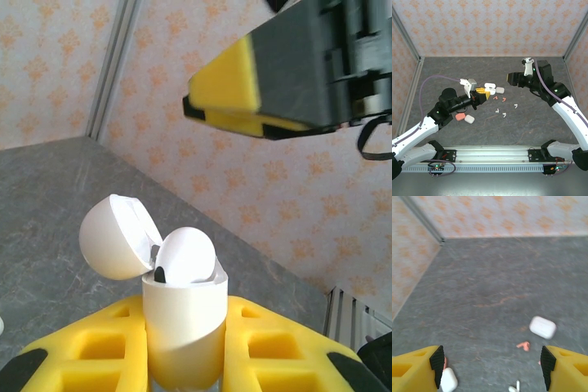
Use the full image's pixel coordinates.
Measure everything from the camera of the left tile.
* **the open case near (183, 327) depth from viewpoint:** 69 millimetres.
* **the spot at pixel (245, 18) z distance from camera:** 655 millimetres.
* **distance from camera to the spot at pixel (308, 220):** 711 millimetres.
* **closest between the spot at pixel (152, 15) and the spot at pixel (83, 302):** The spot at pixel (83, 302).
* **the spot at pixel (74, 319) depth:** 402 millimetres.
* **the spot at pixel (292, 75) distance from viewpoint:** 149 millimetres.
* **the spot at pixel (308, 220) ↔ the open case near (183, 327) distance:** 688 millimetres.
